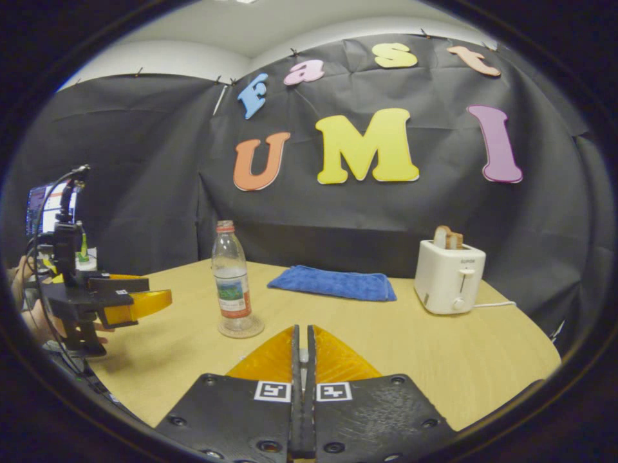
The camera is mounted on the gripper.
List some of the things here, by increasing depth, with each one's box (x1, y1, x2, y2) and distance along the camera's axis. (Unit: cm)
clear plastic bottle: [211, 221, 264, 338], 32.9 cm
white toaster: [415, 240, 486, 314], 35.3 cm
yellow letter M: [315, 108, 419, 184], 58.0 cm
blue towel: [267, 266, 397, 301], 61.4 cm
orange letter U: [234, 132, 290, 191], 90.2 cm

